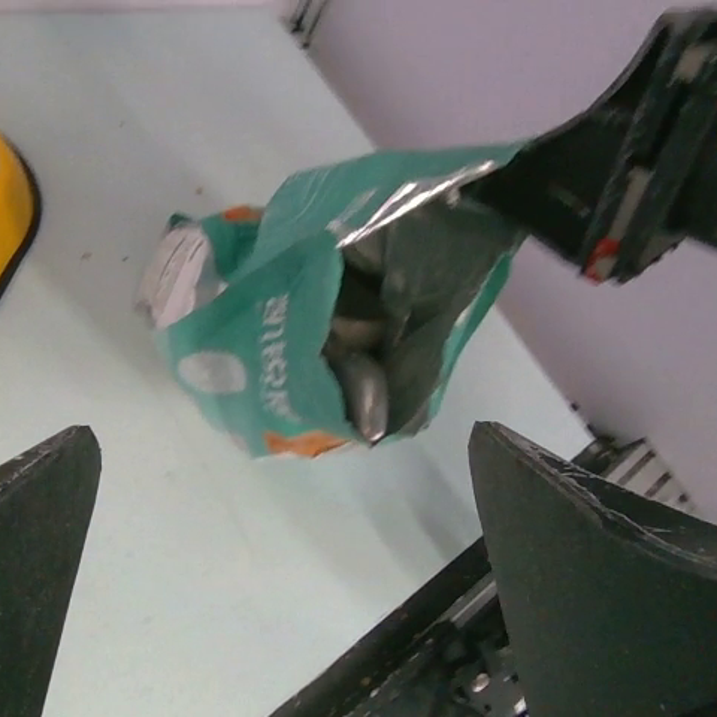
I need to move sideways to line up with the teal foil-lined bag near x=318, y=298, and the move is 1.3 cm right.
Counting only the direction the gripper points, the teal foil-lined bag is ahead of the jaw tips by 10.3 cm.
